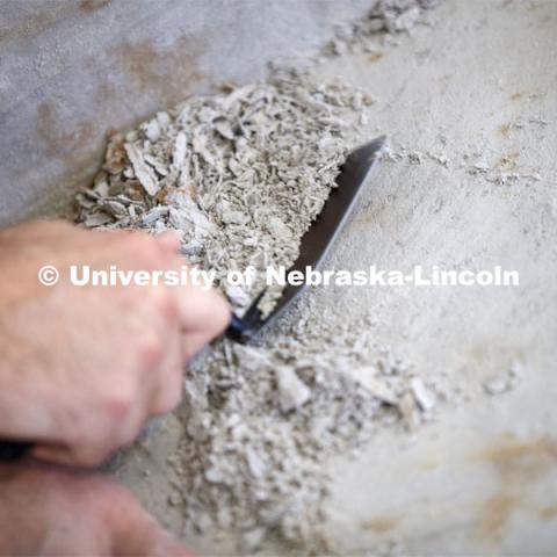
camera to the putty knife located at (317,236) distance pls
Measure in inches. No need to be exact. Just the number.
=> 23
